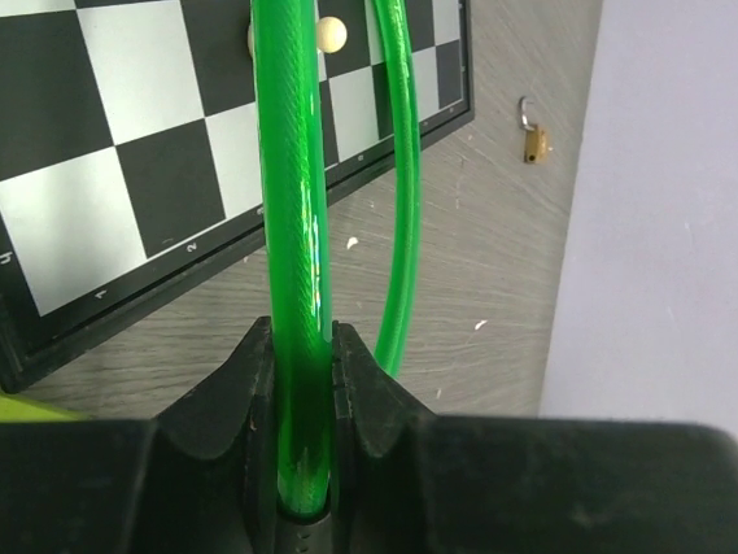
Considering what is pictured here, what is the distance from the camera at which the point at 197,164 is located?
0.578 feet

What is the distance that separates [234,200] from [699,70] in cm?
72.9

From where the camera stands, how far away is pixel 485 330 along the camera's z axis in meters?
0.515

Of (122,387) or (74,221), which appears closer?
(74,221)

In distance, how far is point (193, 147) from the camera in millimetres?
174

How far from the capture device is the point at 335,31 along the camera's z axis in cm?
17.9

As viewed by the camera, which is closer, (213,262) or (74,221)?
(74,221)

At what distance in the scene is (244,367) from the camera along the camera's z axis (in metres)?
0.104

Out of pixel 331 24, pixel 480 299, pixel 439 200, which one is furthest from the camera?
pixel 480 299

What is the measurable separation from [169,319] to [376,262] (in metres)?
0.151

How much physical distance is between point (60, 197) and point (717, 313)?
0.739 metres

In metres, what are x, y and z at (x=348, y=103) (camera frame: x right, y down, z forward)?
(-0.010, -0.076, 0.245)

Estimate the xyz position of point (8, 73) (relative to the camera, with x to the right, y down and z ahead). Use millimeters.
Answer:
(-85, -48, 122)

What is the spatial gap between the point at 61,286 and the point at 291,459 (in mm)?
79

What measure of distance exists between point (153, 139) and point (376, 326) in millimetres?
203

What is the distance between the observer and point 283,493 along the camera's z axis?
11.8cm

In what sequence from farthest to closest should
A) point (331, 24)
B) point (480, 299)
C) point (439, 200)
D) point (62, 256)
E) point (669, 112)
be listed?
point (669, 112), point (480, 299), point (439, 200), point (331, 24), point (62, 256)

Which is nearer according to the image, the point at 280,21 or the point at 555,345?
the point at 280,21

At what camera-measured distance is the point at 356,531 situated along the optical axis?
0.058m

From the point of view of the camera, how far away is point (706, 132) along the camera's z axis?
71.2 centimetres

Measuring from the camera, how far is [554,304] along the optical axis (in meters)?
0.737

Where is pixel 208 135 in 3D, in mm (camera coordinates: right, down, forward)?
(-53, -46, 178)

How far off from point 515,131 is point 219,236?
392mm
